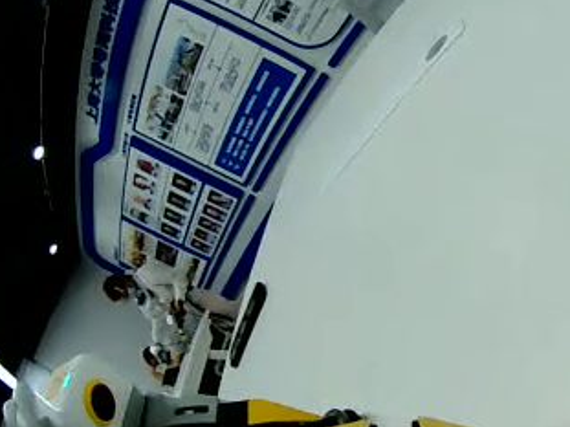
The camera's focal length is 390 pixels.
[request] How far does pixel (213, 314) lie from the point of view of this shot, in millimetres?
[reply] Roughly 2345 millimetres from the viewpoint.
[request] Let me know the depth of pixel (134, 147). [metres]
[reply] The camera is 2.932 metres from pixel (134, 147).
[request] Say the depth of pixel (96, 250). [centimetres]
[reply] 409.8 centimetres or so.
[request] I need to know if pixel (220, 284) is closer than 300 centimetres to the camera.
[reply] no
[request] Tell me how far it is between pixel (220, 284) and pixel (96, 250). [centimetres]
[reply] It comes to 158.1 centimetres.
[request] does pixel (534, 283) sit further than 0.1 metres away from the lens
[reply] yes
